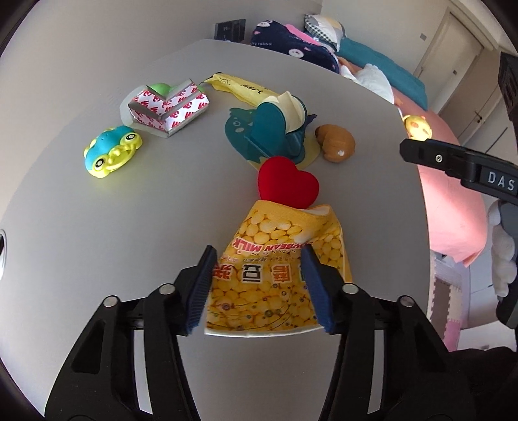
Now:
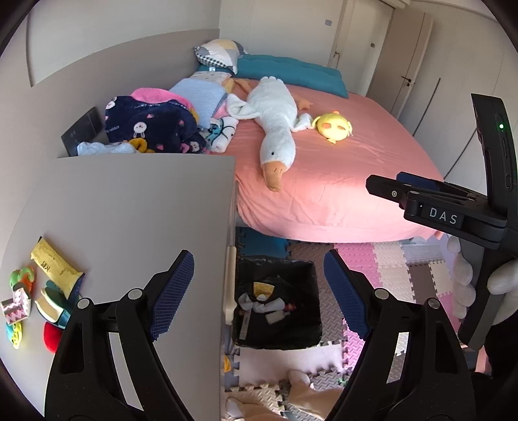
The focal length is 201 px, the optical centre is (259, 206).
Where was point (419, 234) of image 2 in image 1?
[452, 254]
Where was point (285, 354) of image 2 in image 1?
hidden
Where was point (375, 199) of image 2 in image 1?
[437, 201]
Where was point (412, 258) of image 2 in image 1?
[440, 274]
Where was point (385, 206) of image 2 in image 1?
[442, 211]
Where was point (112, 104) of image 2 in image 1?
[267, 24]
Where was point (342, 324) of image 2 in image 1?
hidden
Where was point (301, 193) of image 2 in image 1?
hidden
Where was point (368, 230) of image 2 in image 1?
hidden
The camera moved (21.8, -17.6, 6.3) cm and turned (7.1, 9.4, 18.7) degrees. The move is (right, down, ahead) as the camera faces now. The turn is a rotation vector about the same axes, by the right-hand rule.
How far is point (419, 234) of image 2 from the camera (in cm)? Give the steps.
Match in image 1: (452, 254)
Lens distortion: too large to triangulate
Depth by eye ≈ 110.0 cm
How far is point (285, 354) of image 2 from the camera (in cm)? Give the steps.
Match in image 1: hidden, so can't triangulate
Depth by eye ≈ 73.5 cm
